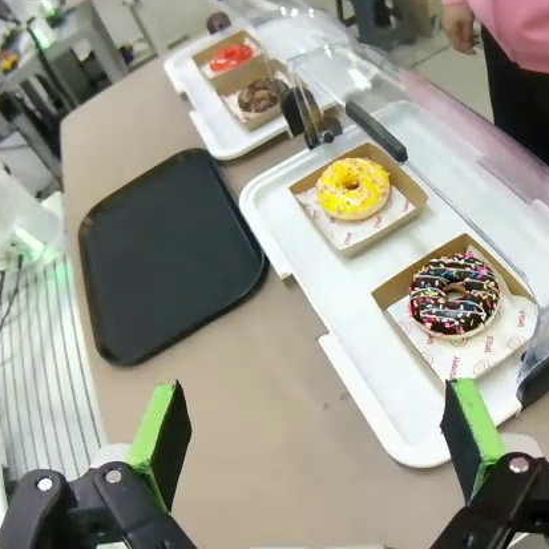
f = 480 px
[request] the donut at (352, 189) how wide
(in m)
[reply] Looks like 0.093 m.
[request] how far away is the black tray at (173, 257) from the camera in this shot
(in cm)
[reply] That's 65.7 cm.
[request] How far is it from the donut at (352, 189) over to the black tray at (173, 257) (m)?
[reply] Looks like 0.272 m.
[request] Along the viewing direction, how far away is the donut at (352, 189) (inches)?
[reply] About 24.9 in.
